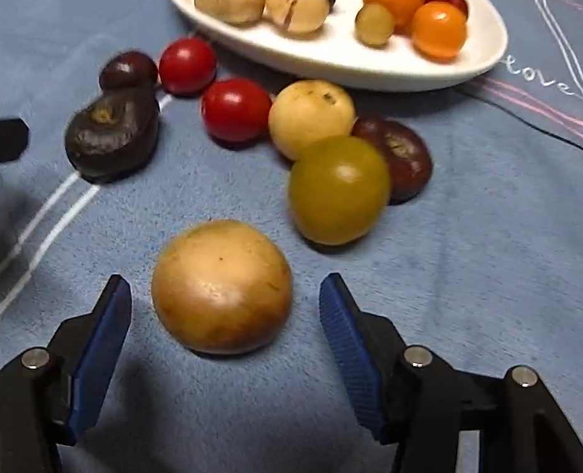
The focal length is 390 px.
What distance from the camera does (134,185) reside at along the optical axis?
158 mm

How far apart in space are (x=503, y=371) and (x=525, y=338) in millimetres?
20

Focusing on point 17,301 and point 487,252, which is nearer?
point 17,301

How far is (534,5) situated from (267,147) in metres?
0.41

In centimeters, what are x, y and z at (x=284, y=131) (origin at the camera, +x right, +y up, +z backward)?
(-0.2, 4.3, -15.5)

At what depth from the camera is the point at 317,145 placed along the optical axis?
0.14m

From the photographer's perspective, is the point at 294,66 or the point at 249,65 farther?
the point at 249,65

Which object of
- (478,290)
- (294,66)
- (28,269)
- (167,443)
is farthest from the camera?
(294,66)

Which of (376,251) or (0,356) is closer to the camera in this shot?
(0,356)

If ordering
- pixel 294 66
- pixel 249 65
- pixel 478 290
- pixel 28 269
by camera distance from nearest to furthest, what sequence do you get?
pixel 28 269 → pixel 478 290 → pixel 294 66 → pixel 249 65

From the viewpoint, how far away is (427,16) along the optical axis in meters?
0.21

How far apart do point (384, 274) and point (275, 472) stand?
0.278ft

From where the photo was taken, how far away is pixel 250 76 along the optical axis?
20.3 cm

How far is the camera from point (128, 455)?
4.04 inches

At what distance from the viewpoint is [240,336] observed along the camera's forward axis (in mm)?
111

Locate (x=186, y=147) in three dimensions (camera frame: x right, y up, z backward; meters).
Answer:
(-0.049, 0.042, -0.173)

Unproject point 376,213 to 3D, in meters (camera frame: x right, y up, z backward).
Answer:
(0.031, 0.008, -0.138)

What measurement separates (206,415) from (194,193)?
0.09 metres

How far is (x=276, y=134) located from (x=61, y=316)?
0.376 feet

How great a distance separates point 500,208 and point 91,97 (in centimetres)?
22.7

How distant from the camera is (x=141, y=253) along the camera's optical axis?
0.14 metres

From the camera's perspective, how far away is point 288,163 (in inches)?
6.97

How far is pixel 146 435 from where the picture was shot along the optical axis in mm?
108
